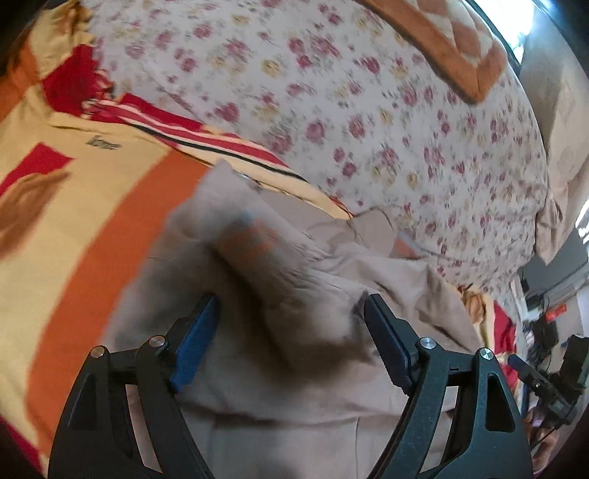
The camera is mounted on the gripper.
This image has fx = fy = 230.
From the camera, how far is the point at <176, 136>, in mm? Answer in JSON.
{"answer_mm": 219}

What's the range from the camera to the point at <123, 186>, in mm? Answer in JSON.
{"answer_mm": 154}

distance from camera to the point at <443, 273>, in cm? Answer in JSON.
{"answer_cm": 41.7}

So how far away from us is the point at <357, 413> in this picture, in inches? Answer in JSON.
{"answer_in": 4.7}

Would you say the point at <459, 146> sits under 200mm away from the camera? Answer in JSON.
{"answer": false}

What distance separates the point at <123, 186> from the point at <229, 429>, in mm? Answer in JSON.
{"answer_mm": 199}

